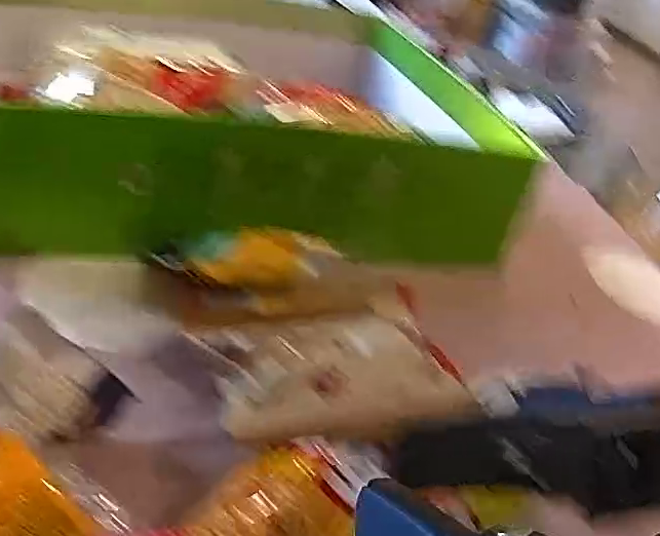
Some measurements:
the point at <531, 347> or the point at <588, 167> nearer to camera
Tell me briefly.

The point at <531, 347> is closer.

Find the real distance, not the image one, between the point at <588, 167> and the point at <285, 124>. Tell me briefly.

Just about 99.2 centimetres.

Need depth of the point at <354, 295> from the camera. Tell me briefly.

Approximately 30.9 centimetres.

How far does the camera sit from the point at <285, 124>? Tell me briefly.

That's 31.2 centimetres.

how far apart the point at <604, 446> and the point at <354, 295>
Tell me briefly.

roughly 16.1 centimetres

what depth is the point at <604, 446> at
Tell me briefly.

Around 15.9 centimetres.

